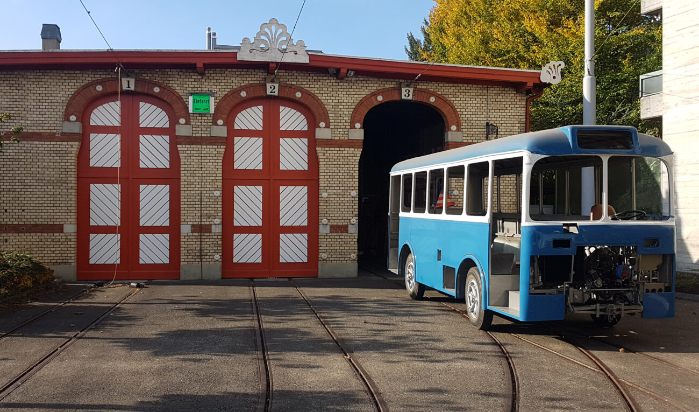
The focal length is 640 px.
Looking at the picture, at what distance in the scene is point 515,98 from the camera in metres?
17.0

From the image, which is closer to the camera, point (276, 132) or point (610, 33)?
point (276, 132)

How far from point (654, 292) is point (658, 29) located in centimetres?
2368

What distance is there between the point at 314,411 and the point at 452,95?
41.1 feet

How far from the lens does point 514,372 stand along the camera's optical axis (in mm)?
6719

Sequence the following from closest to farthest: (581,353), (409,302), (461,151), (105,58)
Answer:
(581,353)
(461,151)
(409,302)
(105,58)

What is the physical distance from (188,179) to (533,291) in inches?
387

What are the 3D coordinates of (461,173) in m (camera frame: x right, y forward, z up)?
(1.78, 10.09, 0.52)

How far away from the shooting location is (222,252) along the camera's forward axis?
1582 cm

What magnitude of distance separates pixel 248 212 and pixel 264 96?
9.62 feet

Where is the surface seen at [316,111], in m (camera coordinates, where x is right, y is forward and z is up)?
(-0.82, 16.02, 2.38)

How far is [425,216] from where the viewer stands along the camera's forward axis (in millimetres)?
11586

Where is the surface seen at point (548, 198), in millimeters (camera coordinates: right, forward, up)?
(2947, 9406, 111)

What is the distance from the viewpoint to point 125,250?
51.1ft

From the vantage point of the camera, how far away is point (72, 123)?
15117 mm

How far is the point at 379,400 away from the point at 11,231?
12383mm

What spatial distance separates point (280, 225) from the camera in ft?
52.9

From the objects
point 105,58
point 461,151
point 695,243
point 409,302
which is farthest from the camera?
point 695,243

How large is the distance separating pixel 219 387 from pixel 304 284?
28.3 ft

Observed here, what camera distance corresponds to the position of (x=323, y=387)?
6.14 metres

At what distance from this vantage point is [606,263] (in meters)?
8.34

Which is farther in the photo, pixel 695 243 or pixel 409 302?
pixel 695 243

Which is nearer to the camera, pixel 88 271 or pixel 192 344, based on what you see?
pixel 192 344
